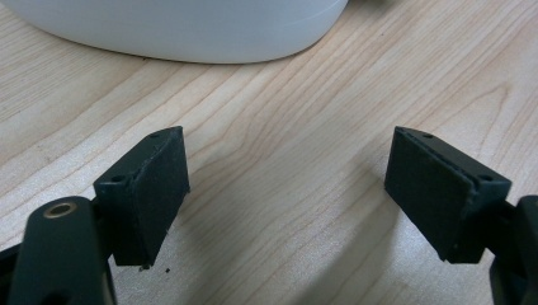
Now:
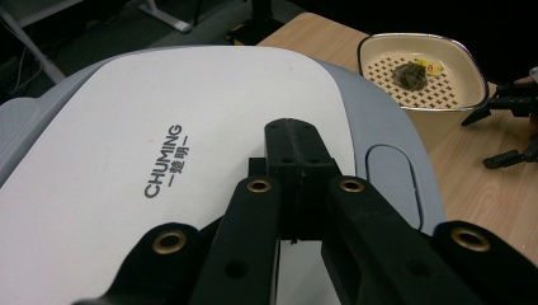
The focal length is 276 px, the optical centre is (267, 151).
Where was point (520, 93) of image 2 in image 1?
out of view
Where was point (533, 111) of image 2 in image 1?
out of view
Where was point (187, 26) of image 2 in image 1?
out of view
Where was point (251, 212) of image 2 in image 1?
on the gripper
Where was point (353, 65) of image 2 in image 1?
out of view
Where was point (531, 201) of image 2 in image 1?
out of view
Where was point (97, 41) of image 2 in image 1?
out of view
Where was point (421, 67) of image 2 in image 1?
out of view
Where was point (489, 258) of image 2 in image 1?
on the gripper
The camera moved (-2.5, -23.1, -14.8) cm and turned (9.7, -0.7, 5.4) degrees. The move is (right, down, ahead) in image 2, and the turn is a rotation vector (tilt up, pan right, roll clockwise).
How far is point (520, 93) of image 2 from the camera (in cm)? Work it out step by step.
Match in image 1: out of view, so can't triangulate
Depth by eye ≈ 38.3 cm
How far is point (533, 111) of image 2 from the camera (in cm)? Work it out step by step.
Match in image 1: out of view, so can't triangulate
Depth by eye ≈ 37.3 cm
